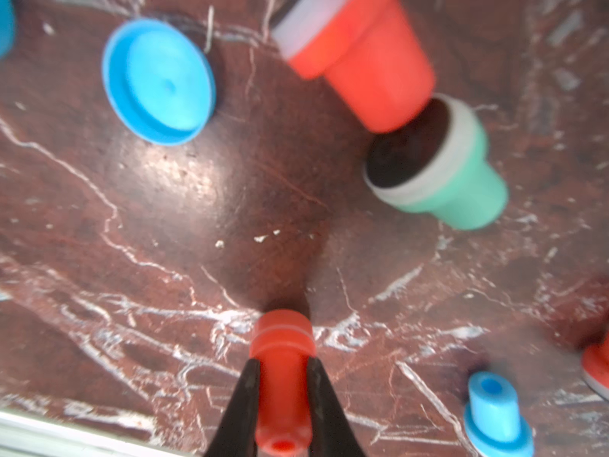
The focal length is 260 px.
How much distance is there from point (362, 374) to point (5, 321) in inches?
6.75

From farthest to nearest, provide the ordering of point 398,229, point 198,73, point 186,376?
1. point 186,376
2. point 398,229
3. point 198,73

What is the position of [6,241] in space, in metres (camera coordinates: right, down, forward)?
(-0.113, 0.005, 0.087)

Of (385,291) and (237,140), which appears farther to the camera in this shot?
(385,291)

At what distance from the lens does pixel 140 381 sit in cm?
13.0

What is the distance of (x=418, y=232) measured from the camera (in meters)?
0.10

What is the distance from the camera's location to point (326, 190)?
87 millimetres

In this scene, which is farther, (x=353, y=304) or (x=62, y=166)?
(x=353, y=304)

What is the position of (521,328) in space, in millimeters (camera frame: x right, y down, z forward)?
(96, 41, 124)

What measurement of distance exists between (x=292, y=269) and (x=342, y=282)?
21 millimetres

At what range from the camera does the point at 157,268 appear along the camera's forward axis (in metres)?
0.10

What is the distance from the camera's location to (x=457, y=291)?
11.1cm

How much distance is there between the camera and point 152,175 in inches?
3.13

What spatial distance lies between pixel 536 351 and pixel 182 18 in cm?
18.8

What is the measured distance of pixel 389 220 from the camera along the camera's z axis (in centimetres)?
9.4

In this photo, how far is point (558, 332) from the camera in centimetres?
12.7

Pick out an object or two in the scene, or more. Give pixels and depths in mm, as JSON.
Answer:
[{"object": "red stamp", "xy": [282, 336], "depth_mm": 92}, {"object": "table", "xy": [159, 238], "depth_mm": 91}]

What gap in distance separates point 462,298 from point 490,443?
0.236 ft
